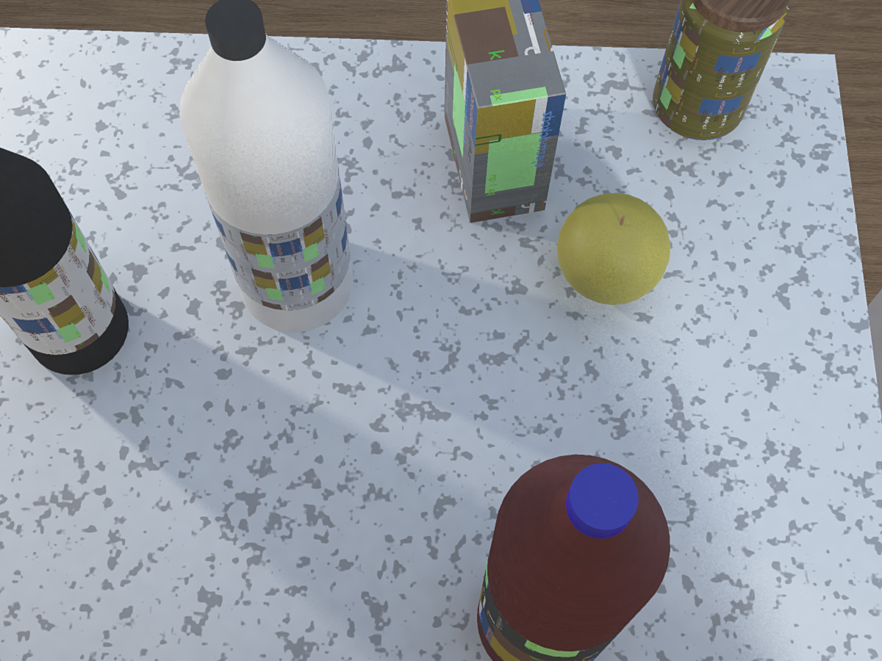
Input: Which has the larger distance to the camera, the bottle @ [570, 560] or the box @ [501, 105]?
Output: The box
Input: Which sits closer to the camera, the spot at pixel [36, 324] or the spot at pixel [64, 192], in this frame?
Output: The spot at pixel [36, 324]
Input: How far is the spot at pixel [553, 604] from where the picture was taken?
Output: 55 cm
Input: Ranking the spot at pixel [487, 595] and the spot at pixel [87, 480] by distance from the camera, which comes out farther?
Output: The spot at pixel [87, 480]
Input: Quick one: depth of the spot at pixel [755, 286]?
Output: 89 cm
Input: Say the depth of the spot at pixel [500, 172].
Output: 85 cm
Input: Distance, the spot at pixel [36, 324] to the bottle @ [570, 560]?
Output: 43 cm
